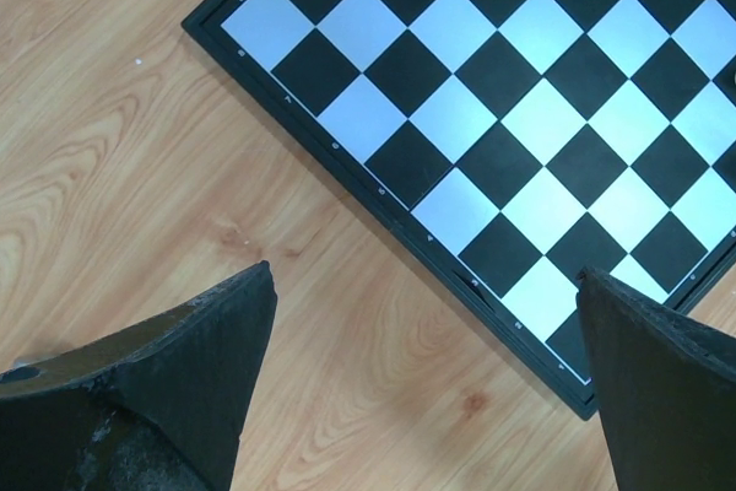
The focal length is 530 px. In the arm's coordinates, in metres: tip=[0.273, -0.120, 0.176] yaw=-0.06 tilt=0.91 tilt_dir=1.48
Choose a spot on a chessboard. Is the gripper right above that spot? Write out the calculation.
Chessboard: pixel (491, 57)
Going straight down, the gripper lands at: (413, 251)
Error right in the image: about 0.042 m
Error up in the image: about 0.109 m
Image right, in the arm's axes = (cos(yaw), sin(yaw)) = (cos(-0.06), sin(-0.06)) = (0.998, -0.060)
Image up, in the arm's axes = (-sin(yaw), cos(yaw)) = (0.060, 0.998)
Move = error right * image right + error up * image up = 0.042 * (0.998, -0.060) + 0.109 * (0.060, 0.998) = (0.048, 0.106) m
New position = tip + move = (0.273, -0.120) + (0.048, 0.106) = (0.321, -0.014) m
Length of the move = sqrt(0.048^2 + 0.106^2) = 0.116 m
Lined up (within 0.02 m)? 0.116 >= 0.02, so no
